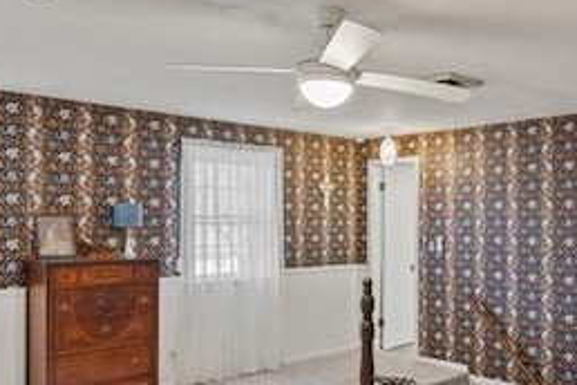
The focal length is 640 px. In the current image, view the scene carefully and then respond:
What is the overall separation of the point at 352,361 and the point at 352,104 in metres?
2.87

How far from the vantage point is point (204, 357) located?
5.83 metres

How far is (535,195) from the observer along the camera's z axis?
16.6 feet

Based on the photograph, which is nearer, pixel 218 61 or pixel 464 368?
pixel 218 61

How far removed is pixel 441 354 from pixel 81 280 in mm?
3157

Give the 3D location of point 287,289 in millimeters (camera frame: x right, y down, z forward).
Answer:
(30, 999, 6501)

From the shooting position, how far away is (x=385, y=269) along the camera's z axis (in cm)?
712

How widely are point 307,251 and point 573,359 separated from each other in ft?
9.64

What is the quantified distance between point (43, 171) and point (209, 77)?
1752 mm

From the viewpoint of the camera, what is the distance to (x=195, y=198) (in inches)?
233

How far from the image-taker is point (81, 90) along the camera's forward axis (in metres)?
4.89

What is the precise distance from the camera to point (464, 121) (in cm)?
546

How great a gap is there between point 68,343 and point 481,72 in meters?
3.42

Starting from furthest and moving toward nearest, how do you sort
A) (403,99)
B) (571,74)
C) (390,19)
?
(403,99) → (571,74) → (390,19)

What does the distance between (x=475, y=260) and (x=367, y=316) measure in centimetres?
278

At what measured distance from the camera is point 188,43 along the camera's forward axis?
342cm

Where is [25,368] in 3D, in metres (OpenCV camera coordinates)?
(-1.88, 1.31, 5.01)

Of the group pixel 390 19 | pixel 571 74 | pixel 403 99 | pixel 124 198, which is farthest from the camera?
pixel 124 198

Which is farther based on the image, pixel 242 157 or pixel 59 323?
pixel 242 157

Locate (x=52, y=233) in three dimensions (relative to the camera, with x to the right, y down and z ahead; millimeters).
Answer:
(-1709, 331, 5145)

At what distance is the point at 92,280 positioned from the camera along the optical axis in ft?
16.2

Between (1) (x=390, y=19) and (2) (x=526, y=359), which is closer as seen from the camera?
(1) (x=390, y=19)

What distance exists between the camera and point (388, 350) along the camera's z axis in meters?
6.76
